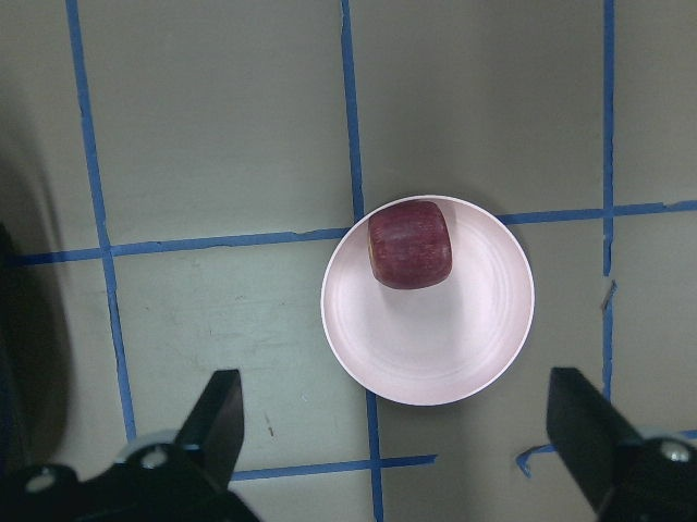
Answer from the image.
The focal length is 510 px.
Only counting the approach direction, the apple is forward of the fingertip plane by 0.248 m.
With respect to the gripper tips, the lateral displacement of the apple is 0.025 m right.
